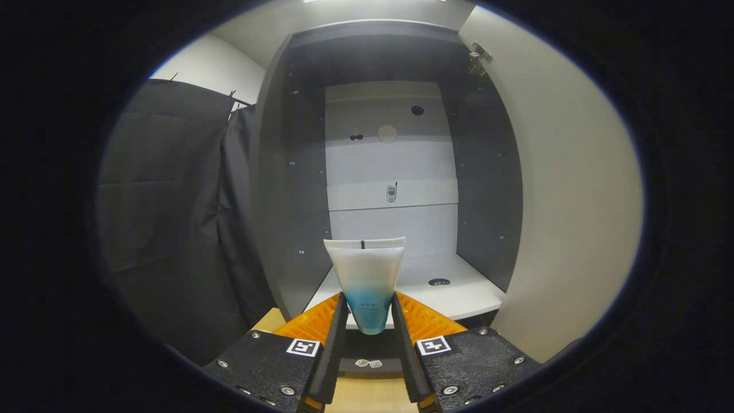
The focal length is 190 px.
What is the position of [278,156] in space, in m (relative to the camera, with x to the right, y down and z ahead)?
(-0.130, -0.093, 0.230)

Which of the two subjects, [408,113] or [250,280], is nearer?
[408,113]

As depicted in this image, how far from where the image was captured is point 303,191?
31.8 cm

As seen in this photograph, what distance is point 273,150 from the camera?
0.704ft

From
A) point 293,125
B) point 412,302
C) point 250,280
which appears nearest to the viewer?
point 412,302

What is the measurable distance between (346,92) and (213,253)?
3.084 ft

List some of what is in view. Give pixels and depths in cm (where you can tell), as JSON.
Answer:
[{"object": "open cabinet", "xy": [287, 189], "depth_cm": 25.6}, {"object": "pale cabinet door", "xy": [567, 195]}, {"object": "black cloth wall", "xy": [172, 229]}, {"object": "hinge", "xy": [477, 55]}, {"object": "pale back panel", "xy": [390, 166], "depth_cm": 46.2}]

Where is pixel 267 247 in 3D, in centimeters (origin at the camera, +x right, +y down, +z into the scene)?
(-12.2, 4.5, 19.5)

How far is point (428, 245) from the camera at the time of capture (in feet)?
1.560

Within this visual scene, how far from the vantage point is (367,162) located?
0.463m

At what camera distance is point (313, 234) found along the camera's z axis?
352 mm

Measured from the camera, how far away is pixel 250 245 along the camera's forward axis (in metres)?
0.740

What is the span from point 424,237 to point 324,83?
0.597m

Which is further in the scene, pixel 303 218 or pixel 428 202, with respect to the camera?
pixel 428 202

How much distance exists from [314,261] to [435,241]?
1.017 ft

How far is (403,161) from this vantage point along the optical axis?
459 mm

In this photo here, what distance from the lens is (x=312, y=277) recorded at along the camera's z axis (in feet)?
1.055

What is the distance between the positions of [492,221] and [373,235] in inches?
11.38
